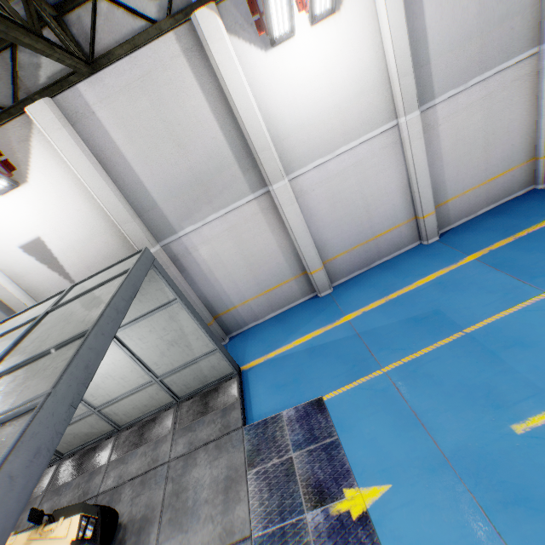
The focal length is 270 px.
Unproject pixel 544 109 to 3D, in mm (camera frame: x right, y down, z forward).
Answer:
(7878, -4722, 7891)

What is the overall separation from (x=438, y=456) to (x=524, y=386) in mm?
2062

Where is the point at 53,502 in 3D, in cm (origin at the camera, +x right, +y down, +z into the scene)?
(-567, 596, 705)

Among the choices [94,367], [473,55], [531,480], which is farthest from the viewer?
[473,55]

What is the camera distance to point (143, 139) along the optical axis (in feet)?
21.9

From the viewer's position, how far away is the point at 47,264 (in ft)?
24.9

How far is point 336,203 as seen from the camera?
8273mm

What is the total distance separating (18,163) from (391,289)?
1029 centimetres

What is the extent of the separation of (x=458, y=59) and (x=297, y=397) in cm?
963

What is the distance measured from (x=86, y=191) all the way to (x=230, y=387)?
6.41m

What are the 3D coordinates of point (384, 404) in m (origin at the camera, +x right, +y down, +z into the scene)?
(2.34, 2.76, 5.69)

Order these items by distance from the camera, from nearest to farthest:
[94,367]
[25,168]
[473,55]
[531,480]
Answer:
[94,367]
[531,480]
[25,168]
[473,55]

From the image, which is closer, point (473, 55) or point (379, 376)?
point (379, 376)

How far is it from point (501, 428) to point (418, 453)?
1.41 metres

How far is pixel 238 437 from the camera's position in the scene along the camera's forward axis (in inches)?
248

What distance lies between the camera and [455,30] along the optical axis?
6.81m

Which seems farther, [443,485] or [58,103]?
[58,103]

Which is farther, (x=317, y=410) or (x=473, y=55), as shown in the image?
(x=473, y=55)

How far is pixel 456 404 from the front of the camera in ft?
16.9

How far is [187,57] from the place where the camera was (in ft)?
20.1

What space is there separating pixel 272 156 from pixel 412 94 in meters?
3.97

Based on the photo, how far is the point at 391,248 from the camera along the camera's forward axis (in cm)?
931

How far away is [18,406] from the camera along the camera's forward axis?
2.70 m
